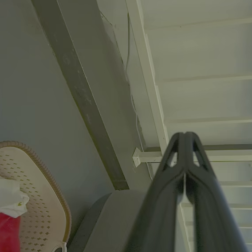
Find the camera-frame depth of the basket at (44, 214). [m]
~0.549 m
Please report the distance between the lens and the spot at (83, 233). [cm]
~69.9 cm
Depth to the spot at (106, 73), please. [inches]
~34.5 in
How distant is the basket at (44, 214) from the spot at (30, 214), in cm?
~3.2 cm
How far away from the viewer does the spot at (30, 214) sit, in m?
~0.553 m
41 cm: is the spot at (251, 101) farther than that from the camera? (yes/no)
yes
